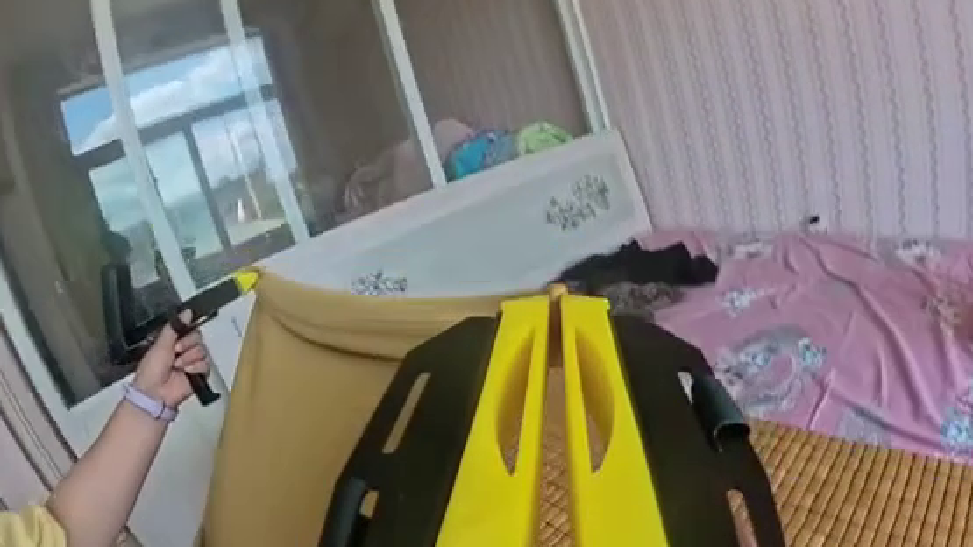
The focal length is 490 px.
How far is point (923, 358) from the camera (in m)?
1.038
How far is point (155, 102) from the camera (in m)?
1.207
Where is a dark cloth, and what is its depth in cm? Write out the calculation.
Pixel: (632, 265)
Opposite edges: (566, 269), (710, 260)
Span in pixels = sqrt((710 - 566)^2 + (269 - 260)^2) = 144 px
True span: about 59.6 cm
Distance = focal length * true span / span in pixels = 490 * 59.6 / 144 = 202.8 cm
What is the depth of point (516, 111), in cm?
223.3
